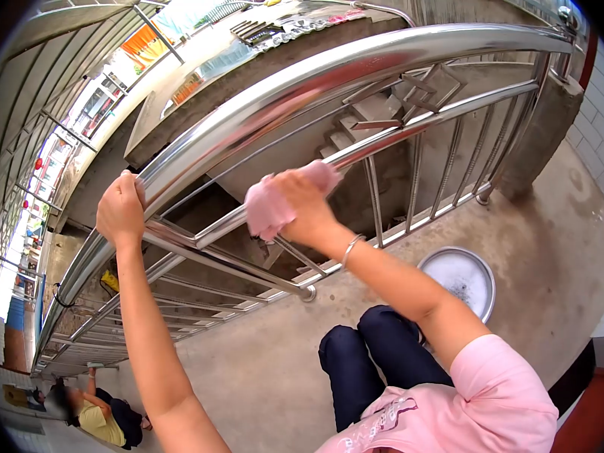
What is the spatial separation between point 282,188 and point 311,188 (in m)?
0.047

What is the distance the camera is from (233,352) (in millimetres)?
1069

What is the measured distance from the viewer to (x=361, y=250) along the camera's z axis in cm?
33.2

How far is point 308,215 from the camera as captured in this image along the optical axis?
363 millimetres

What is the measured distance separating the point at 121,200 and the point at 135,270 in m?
0.091

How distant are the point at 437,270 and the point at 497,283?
362mm

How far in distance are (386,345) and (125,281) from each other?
22.42 inches

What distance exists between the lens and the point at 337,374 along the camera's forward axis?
48.4 centimetres

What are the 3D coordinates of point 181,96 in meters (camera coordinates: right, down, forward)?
(-3.731, -4.087, 5.695)

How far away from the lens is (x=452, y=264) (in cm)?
81.1

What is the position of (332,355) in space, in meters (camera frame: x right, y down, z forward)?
(0.075, 0.319, 0.513)

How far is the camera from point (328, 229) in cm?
36.2

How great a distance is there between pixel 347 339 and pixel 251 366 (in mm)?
731

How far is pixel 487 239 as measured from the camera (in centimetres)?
83.6

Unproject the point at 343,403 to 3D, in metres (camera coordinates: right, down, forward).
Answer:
(0.105, 0.447, 0.460)

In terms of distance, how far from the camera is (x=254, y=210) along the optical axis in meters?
0.373

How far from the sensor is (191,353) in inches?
45.81
